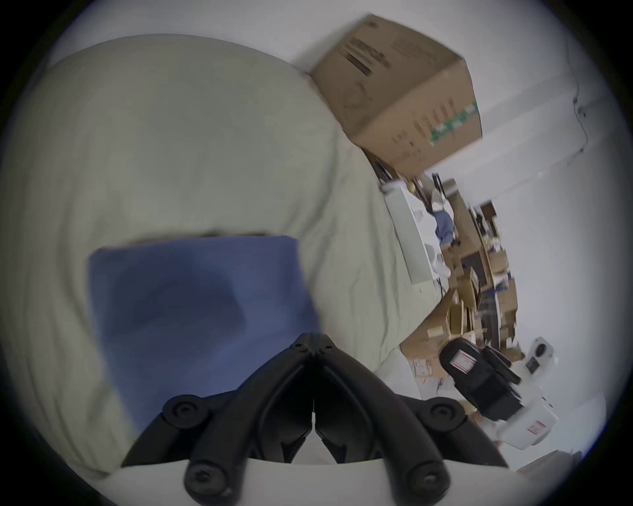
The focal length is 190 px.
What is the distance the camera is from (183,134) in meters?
0.191

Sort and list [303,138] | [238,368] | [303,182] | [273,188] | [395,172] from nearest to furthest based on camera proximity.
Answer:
[238,368] < [273,188] < [303,182] < [303,138] < [395,172]

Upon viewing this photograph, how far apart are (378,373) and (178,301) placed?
319 millimetres

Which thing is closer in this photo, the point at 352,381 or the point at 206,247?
the point at 352,381

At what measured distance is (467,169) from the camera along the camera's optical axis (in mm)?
1770

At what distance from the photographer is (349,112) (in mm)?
551

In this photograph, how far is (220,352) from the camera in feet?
0.478

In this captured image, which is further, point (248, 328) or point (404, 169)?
point (404, 169)

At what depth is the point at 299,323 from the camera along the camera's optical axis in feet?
0.685

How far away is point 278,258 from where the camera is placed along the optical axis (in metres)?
0.212

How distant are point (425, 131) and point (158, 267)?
84.2 centimetres

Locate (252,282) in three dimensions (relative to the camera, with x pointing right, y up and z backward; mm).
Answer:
(-66, -30, -184)

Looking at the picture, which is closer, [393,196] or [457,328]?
[393,196]

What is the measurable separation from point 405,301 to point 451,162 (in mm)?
2303

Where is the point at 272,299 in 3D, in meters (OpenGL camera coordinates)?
(-0.048, -0.050, -0.194)

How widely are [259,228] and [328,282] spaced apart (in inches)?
4.94

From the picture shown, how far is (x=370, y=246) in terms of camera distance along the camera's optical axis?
1.261 feet

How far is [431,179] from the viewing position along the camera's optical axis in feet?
3.803

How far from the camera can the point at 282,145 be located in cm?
31.6

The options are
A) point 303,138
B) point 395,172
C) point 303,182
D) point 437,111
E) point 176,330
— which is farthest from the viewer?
point 395,172

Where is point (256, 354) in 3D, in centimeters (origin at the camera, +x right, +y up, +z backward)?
(-6.2, -10.4, -16.9)

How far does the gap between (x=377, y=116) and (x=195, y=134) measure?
53.3 centimetres

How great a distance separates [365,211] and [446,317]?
3.076ft
